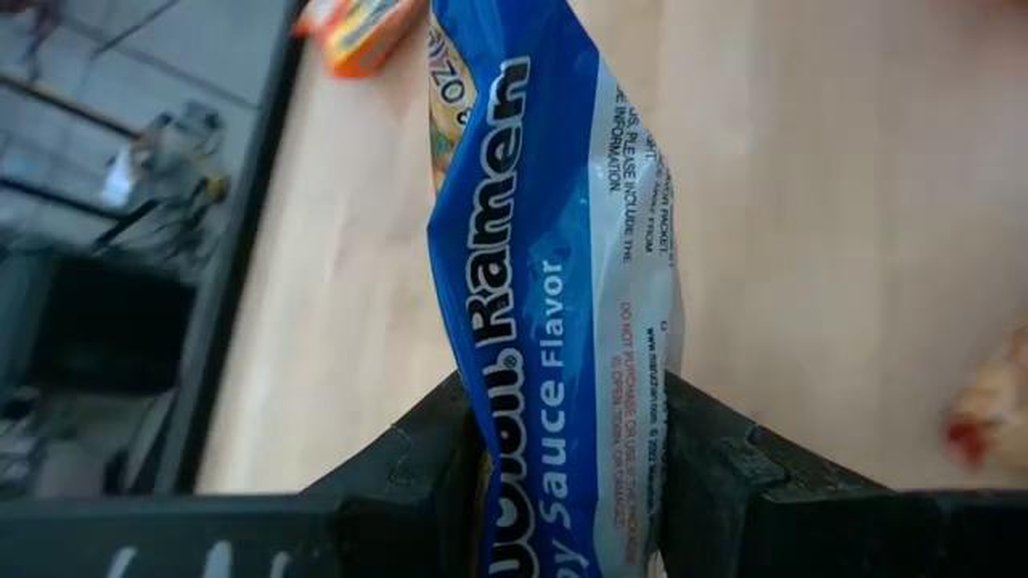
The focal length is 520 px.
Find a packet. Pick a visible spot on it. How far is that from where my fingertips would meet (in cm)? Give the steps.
Where the fingertips would meet: pixel (566, 385), depth ≈ 11.0 cm
Packet: pixel (551, 235), depth ≈ 7.4 cm
Forward = object depth - fingertip depth = 7.4 - 11.0 = -3.6 cm
Right of the fingertips ≈ -0.5 cm
Down from the fingertips ≈ -2.7 cm
Distance = sqrt(forward^2 + right^2 + down^2) = sqrt((-3.6)^2 + (-0.5)^2 + (-2.7)^2) = 4.5 cm
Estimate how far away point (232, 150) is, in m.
2.354
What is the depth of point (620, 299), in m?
0.074
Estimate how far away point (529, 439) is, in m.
0.073
